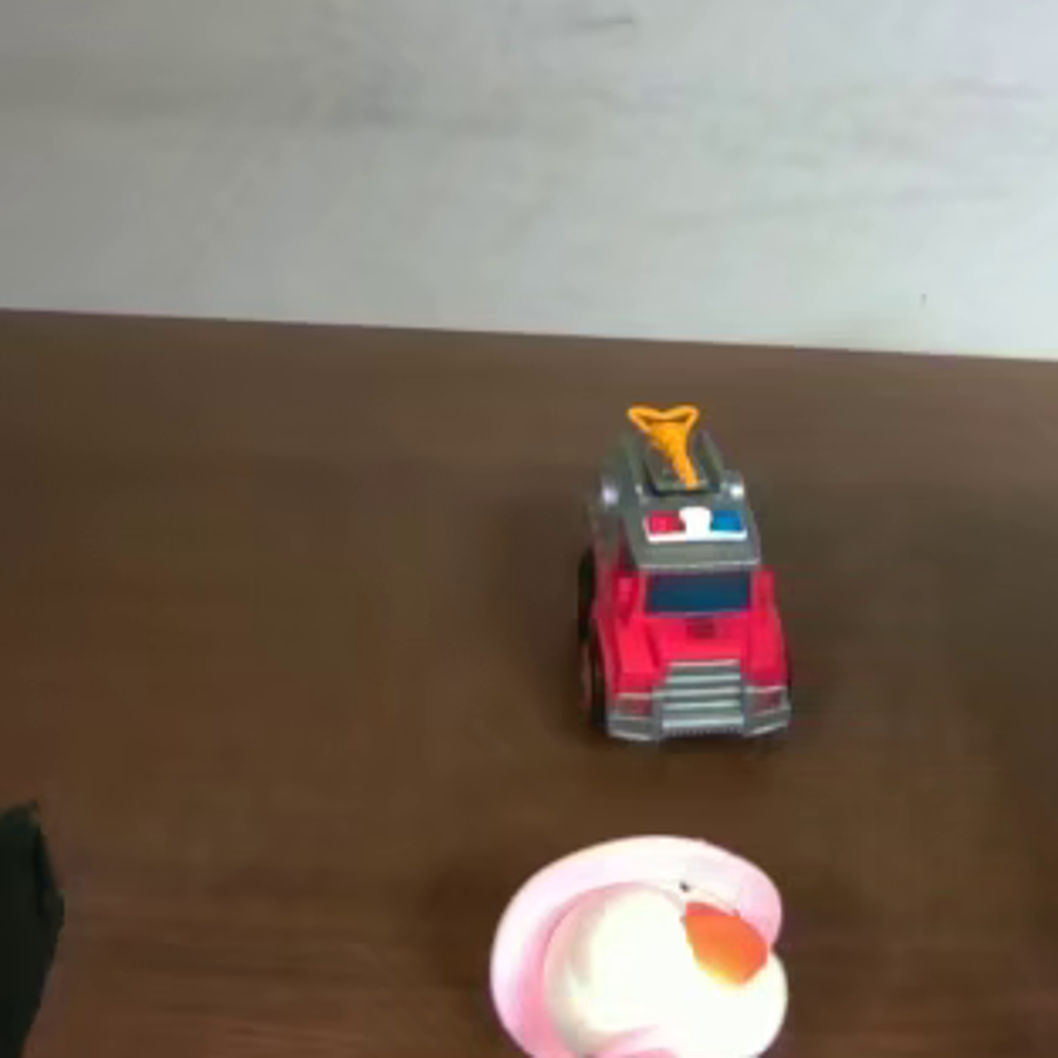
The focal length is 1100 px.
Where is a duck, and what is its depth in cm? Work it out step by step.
Position in the image: (647, 961)
Edge pixels: (491, 956), (779, 956)
Span in pixels = 779 - 491 = 288 px
Real span ≈ 6.4 cm
Depth = focal length * real span / span in pixels = 1100 * 6.4 / 288 = 24.4 cm
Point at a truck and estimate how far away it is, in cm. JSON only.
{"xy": [677, 593], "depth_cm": 33.1}
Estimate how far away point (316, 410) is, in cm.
54.2
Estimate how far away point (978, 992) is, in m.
0.272
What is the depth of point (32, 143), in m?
0.603
